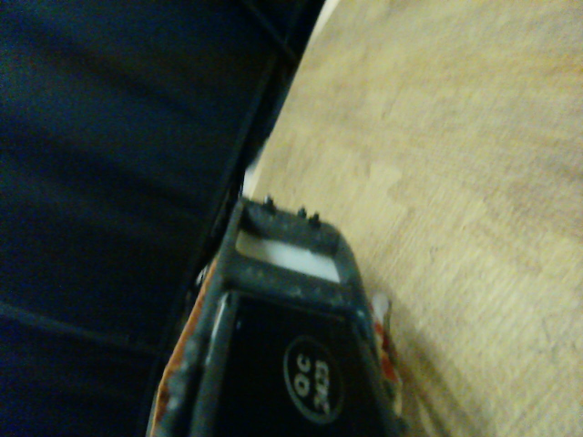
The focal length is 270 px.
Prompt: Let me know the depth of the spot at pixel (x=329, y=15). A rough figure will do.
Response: 49 centimeters.

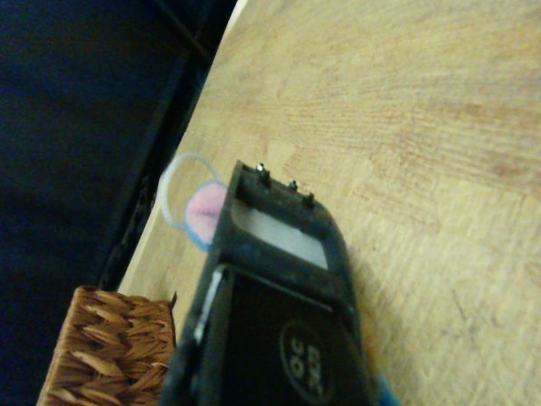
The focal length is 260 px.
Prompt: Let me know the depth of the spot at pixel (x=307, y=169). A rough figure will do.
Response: 15 centimeters.

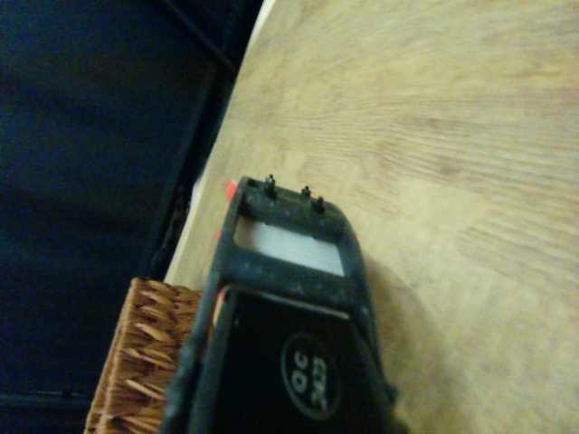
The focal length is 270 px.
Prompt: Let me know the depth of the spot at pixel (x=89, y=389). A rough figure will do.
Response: 53 centimeters.

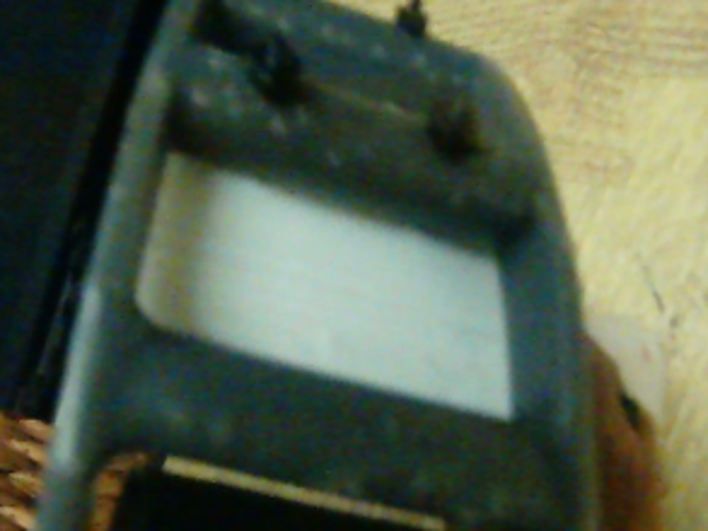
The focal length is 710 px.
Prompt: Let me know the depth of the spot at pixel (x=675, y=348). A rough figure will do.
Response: 11 centimeters.

